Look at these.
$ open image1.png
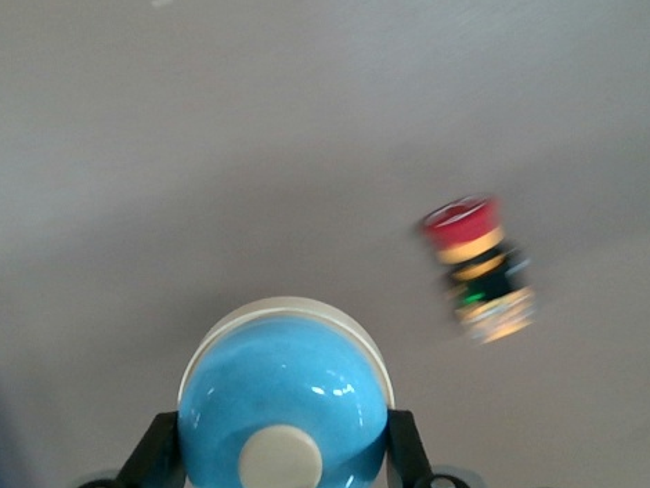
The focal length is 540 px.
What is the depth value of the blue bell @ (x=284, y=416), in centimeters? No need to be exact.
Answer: 13
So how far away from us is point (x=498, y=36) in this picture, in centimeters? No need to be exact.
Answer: 29
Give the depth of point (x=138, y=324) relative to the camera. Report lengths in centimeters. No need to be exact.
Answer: 34
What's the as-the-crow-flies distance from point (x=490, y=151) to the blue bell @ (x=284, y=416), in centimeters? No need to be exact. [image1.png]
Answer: 22
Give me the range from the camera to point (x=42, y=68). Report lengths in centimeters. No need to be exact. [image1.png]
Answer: 31
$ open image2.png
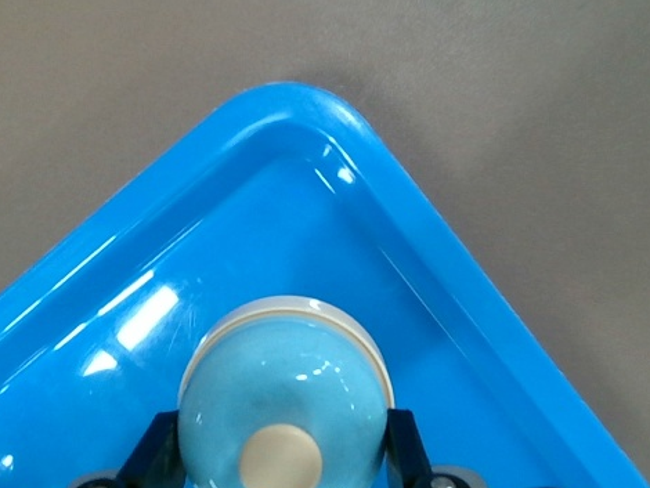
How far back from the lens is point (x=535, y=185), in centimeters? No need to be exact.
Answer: 22
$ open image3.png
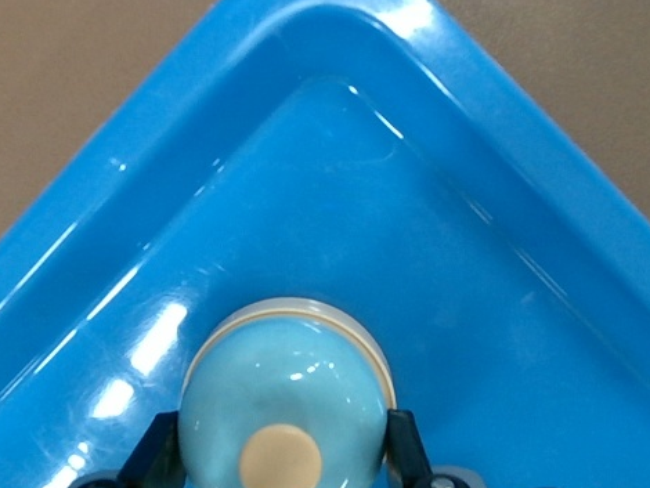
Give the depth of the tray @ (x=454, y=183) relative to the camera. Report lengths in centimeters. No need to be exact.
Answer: 16
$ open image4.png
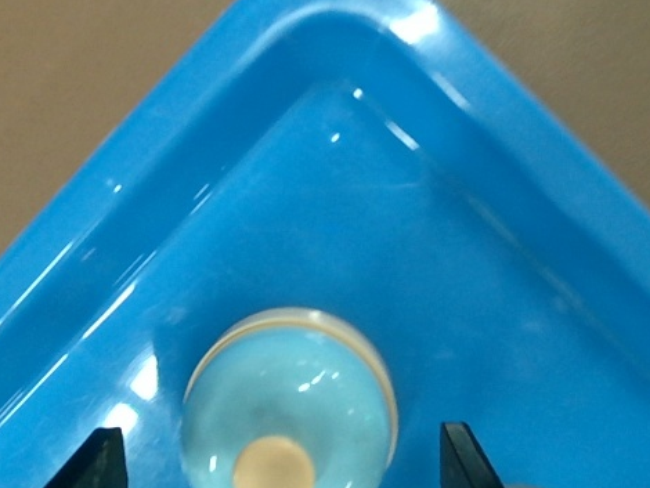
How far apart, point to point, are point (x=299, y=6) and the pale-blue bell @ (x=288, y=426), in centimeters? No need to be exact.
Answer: 11
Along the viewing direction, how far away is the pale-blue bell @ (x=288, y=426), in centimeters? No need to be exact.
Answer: 14
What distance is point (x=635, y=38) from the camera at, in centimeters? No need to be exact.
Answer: 16
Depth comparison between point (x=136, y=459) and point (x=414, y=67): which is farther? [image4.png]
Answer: point (x=136, y=459)
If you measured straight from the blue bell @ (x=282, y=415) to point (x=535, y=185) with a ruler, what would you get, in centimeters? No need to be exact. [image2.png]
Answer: 15
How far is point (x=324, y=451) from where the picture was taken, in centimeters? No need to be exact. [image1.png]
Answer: 13
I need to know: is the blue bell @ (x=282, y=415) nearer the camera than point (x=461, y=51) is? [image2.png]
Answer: yes
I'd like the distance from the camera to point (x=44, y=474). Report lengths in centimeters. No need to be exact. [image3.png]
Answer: 18
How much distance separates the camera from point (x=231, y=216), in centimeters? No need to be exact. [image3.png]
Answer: 16
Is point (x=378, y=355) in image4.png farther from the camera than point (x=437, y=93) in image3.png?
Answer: yes
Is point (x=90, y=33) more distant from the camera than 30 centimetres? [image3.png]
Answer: no
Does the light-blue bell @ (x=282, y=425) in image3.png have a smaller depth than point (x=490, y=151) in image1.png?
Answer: yes
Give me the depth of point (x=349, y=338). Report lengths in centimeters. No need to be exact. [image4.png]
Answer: 16
